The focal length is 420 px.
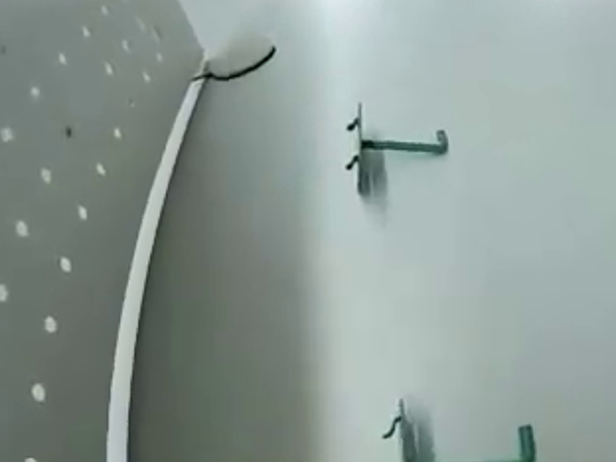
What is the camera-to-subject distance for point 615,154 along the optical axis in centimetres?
15.5

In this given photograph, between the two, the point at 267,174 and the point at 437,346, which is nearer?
the point at 437,346

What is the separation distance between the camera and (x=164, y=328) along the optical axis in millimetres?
177

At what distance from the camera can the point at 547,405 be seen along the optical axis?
108mm

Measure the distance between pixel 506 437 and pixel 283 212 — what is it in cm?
13.3

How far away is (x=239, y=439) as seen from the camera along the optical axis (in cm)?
13.6

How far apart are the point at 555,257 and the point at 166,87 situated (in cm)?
24.2

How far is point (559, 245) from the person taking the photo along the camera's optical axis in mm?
139

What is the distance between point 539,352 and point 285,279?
0.102 meters

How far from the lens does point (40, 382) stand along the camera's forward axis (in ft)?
0.400

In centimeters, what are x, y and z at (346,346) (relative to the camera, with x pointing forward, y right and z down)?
(14.4, 1.3, 4.1)

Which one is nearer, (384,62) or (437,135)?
(437,135)

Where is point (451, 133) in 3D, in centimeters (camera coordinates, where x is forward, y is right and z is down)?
(19.0, 6.7, -4.9)

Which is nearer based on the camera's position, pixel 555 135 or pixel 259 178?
pixel 555 135

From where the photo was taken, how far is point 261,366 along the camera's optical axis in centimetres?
15.1

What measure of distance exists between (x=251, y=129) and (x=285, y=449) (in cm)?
17.5

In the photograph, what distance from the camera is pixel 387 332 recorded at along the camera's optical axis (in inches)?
5.59

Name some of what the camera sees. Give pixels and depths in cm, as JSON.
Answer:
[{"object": "white table", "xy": [605, 257], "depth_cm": 12.9}]
